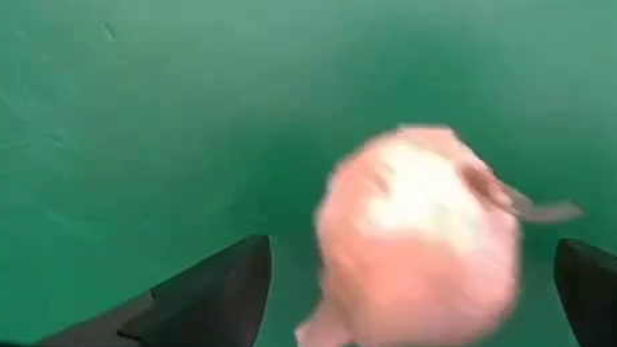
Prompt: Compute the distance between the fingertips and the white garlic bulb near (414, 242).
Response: 0.024 m

